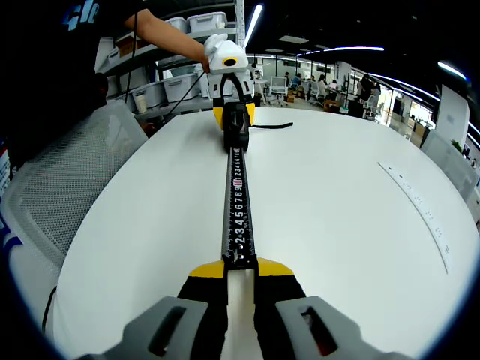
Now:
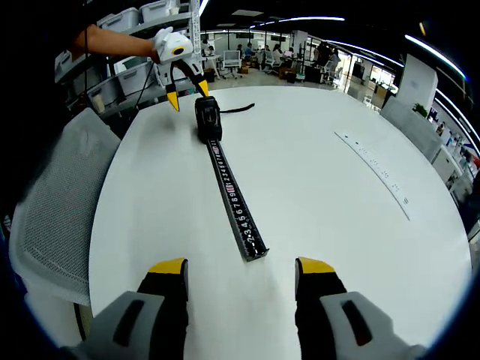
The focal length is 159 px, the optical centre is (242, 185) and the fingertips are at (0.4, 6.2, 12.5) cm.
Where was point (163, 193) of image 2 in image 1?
[166, 196]
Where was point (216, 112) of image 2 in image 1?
[244, 118]
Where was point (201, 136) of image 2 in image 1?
[225, 144]
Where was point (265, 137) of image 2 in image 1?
[300, 157]
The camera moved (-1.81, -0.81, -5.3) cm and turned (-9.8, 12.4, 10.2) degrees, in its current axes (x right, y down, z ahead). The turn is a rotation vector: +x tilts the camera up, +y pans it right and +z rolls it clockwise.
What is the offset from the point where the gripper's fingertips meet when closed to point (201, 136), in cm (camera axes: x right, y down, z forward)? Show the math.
Match in image 1: (225, 144)
Lens distortion: too large to triangulate
Depth: about 31.5 cm
Right of the camera: about -8.7 cm
Down from the camera: about -10.2 cm
Offset = (right, down, depth) - fingertips = (-8.7, -10.2, 31.5) - (0.4, 6.2, 12.5) = (-9.1, -16.4, 19.0) cm
Between the fingers? no
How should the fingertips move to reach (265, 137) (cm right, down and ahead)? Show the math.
Match in image 1: (300, 157)
Lens distortion: small
Without the rotation = (300, 157) rotated by (9.8, -12.4, -10.2) degrees = (257, 123)
Shift in y = 123 - 137 = -14 px
Pixels from centre = 123 - 185 = -62 px
Depth = (focal length * move down - pixels from centre * move ahead) / shift = (159 * (-0.81) - (-62) * (-5.3)) / (-14) = (-128.79 - 328.6) / (-14) = -457.39 / (-14) = 32.7 cm
Right of the camera: about 5.0 cm
Down from the camera: about -10.2 cm
Offset = (right, down, depth) - fingertips = (5.0, -10.2, 32.7) - (0.4, 6.2, 12.5) = (4.6, -16.4, 20.2) cm
Between the fingers? no
